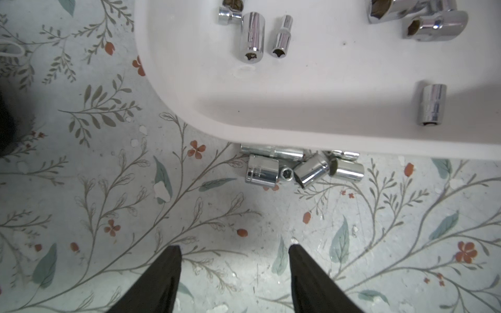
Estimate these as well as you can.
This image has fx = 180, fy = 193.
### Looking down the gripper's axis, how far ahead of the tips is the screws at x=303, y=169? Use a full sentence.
The fingertips would draw level with the screws at x=303, y=169 after a forward move of 5.0 centimetres.

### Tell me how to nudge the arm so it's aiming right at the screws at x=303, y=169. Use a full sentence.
The in-plane displacement between the gripper axis and the screws at x=303, y=169 amounts to 4.8 centimetres right and 2.0 centimetres up.

